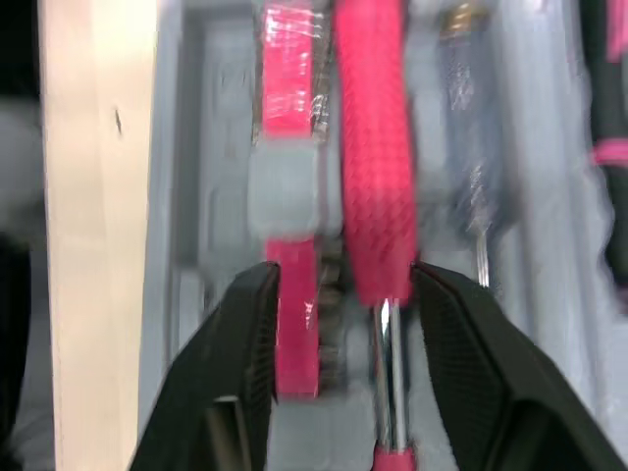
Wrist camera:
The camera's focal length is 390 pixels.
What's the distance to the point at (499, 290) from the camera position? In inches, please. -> 4.3 in, roughly.
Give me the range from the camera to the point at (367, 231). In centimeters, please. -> Estimated at 11.4 cm.
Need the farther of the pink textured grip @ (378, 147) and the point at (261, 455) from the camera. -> My answer is the pink textured grip @ (378, 147).
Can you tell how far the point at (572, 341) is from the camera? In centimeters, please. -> The point at (572, 341) sits about 10.3 cm away.
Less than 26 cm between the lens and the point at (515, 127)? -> Yes
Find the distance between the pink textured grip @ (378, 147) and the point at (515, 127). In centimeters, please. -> About 4.0 cm apart.
